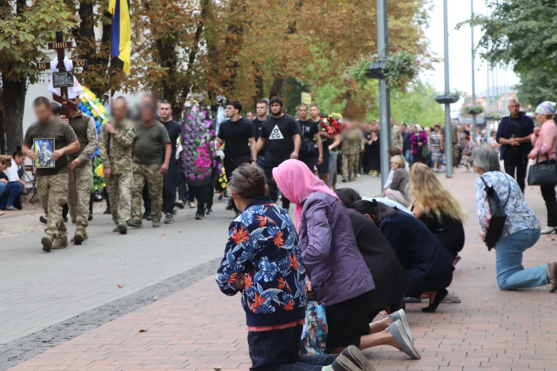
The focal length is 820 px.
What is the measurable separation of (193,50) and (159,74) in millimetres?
2921

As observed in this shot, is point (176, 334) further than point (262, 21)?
No

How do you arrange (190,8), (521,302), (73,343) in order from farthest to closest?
(190,8)
(521,302)
(73,343)

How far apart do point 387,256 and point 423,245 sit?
111 centimetres

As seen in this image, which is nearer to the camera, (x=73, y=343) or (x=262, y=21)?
(x=73, y=343)

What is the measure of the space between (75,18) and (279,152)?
5.48 meters

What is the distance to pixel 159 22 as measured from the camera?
2197 cm

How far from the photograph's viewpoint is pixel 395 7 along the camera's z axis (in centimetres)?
3800

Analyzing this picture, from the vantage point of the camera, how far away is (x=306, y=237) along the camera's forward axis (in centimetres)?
512

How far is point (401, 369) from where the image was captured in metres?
5.35

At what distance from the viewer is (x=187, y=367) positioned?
5.48 meters

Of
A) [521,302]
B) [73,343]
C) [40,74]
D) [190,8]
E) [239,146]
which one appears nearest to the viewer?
[73,343]

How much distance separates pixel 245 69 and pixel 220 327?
21.3 metres

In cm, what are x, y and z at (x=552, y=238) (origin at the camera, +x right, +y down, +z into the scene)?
(392, 75, 1170)

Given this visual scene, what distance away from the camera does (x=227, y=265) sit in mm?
4207

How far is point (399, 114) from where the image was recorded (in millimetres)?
64125

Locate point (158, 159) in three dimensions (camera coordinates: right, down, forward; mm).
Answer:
(-1985, -423, 13555)

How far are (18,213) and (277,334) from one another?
548 inches

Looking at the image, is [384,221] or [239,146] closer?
[384,221]

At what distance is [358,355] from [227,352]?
1599 millimetres

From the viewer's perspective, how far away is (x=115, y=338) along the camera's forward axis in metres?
6.37

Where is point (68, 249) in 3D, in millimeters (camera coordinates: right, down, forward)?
(-2880, 884, 11234)

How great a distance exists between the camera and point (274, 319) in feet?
14.0
